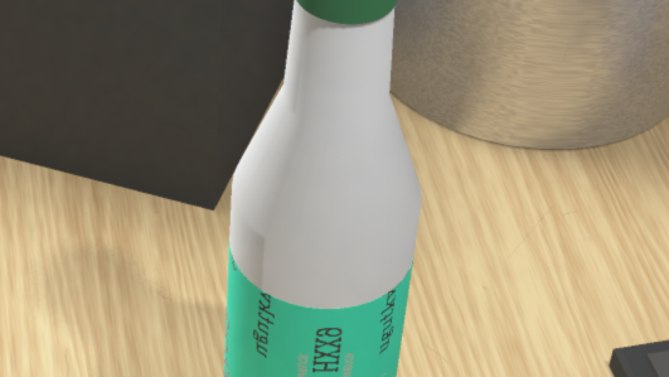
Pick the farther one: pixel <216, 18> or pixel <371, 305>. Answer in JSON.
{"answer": "pixel <216, 18>"}
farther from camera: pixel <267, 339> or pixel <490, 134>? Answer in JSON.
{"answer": "pixel <490, 134>"}
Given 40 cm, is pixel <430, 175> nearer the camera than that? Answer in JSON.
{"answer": false}
